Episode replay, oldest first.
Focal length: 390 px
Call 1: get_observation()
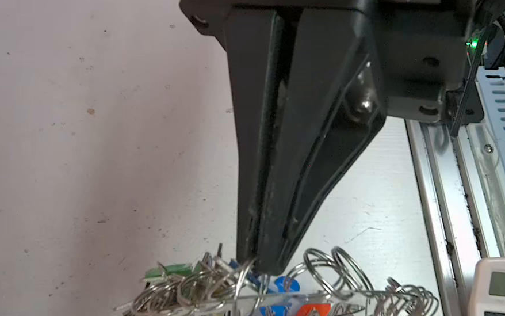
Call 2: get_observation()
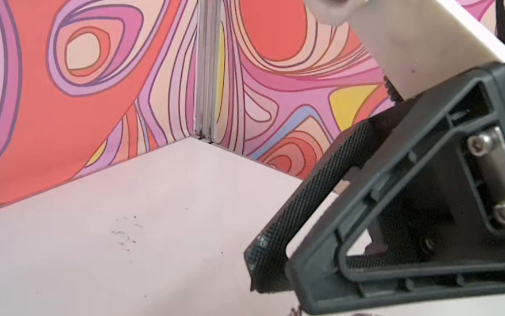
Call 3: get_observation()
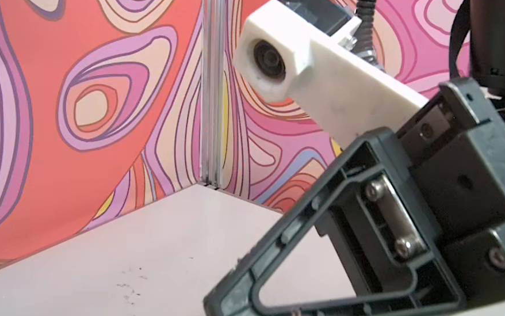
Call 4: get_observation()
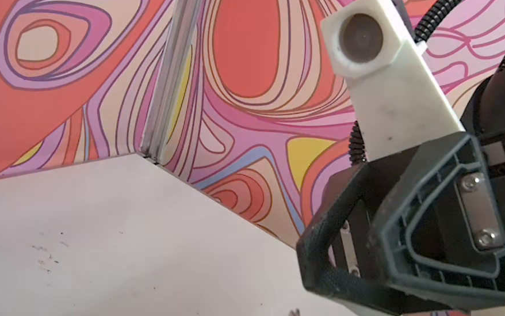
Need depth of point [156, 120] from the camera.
~85.8 centimeters
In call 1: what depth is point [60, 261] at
~34.6 centimeters
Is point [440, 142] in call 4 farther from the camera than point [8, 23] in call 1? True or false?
false
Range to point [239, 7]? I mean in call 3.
~78.9 centimeters
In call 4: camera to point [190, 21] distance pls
~79.1 centimeters
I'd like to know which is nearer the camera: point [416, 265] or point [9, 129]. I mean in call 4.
point [416, 265]
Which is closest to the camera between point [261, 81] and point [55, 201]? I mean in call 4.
point [55, 201]
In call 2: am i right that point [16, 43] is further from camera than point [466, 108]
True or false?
true
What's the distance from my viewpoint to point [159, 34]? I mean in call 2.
~74.9 centimeters
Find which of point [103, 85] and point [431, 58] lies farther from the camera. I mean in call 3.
point [103, 85]
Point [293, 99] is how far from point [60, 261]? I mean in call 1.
~30.2 centimeters
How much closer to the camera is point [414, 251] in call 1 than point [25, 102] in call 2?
25.7 centimeters
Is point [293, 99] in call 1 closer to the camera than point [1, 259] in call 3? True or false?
true
